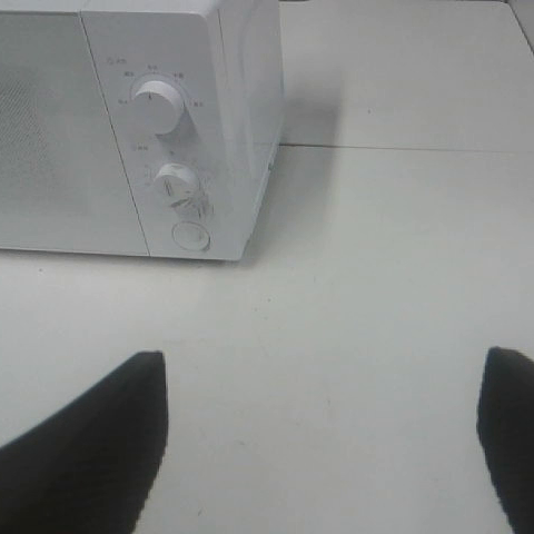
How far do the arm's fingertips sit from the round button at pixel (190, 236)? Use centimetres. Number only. 42.6
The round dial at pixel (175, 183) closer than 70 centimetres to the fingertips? Yes
